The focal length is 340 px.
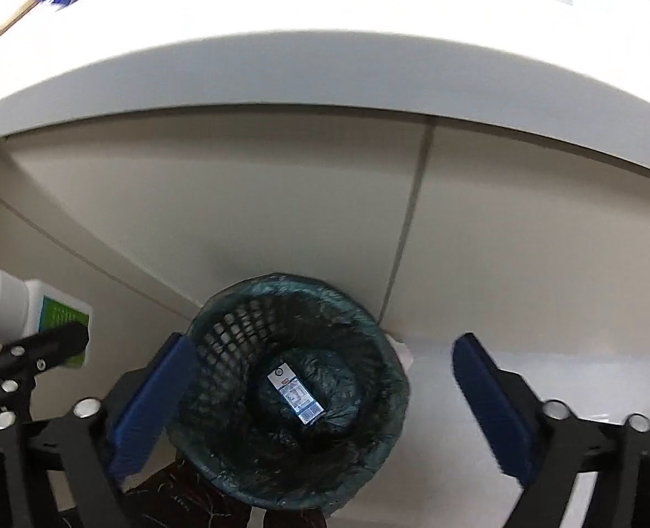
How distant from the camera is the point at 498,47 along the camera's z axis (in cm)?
8.7

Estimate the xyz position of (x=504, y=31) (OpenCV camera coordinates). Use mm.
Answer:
(65, -83, 89)

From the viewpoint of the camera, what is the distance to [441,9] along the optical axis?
0.314 feet

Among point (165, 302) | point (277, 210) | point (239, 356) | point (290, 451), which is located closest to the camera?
point (277, 210)

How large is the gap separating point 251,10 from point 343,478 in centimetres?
40.0

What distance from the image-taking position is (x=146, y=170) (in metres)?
0.237

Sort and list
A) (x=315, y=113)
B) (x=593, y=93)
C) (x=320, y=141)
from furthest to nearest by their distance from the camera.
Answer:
(x=320, y=141) → (x=315, y=113) → (x=593, y=93)

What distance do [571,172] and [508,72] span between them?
0.306 feet

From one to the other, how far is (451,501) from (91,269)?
0.956 meters

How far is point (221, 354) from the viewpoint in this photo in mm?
459

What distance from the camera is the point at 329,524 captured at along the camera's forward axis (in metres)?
0.703

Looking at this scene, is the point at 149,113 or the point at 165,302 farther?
the point at 165,302

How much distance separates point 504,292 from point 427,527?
75.0cm

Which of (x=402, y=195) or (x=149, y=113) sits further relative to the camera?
(x=402, y=195)

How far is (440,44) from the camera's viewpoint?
0.303 ft

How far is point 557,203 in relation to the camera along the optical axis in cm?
17.7

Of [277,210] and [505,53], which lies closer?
[505,53]

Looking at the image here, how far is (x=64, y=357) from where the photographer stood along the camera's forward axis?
0.117 metres

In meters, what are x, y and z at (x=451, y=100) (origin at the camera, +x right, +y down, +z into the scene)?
(0.048, -0.062, 0.112)

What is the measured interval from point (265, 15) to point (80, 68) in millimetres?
102

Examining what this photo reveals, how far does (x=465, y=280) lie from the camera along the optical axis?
12.93 inches

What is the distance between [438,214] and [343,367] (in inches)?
16.09

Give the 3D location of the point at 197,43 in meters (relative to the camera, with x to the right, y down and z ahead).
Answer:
(-0.050, -0.085, 0.106)
